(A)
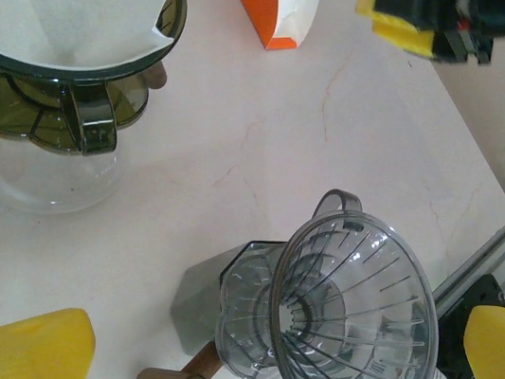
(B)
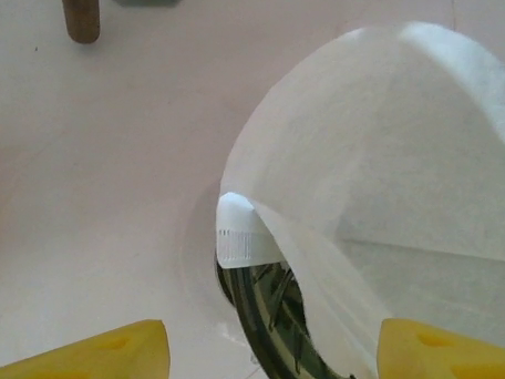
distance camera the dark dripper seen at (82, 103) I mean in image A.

5.8 inches

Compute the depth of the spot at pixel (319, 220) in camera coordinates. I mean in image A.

7.3 inches

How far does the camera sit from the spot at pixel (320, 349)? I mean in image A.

8.8 inches

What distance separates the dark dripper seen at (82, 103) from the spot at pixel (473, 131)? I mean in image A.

27.4 inches

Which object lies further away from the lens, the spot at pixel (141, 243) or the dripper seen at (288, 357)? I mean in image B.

the spot at pixel (141, 243)

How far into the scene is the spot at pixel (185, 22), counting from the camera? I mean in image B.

12.2 inches

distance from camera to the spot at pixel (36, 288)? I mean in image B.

10.4 inches

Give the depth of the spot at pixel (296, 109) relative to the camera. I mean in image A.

17.5 inches

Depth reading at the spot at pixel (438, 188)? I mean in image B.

4.6 inches

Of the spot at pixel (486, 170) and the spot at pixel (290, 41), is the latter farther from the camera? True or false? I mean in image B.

true

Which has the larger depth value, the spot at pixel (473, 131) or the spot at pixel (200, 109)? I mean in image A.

the spot at pixel (473, 131)

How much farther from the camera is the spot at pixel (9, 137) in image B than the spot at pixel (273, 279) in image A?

4.3 inches

